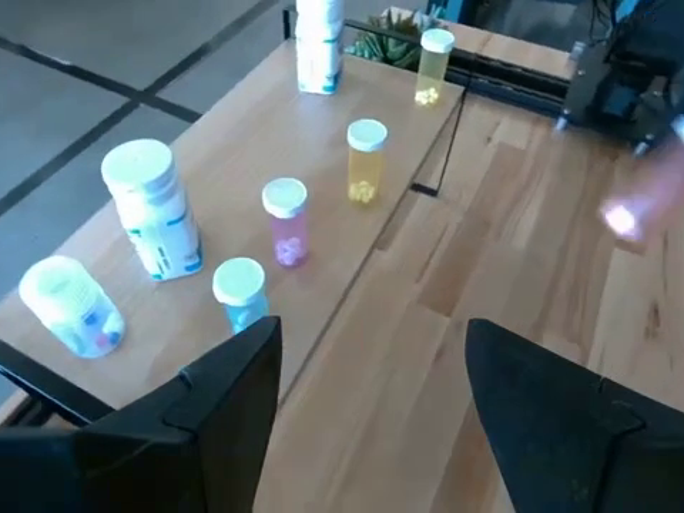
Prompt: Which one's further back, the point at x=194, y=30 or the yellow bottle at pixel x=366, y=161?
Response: The point at x=194, y=30 is more distant.

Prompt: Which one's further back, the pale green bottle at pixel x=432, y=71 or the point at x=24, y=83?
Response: The point at x=24, y=83 is more distant.

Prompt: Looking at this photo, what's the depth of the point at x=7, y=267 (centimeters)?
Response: About 149.3 centimeters.

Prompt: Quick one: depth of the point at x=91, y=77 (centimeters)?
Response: Estimated at 218.6 centimeters.

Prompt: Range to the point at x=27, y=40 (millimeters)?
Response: 2376 millimeters.

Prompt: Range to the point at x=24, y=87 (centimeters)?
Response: The camera is 211.9 centimeters from the point at x=24, y=87.

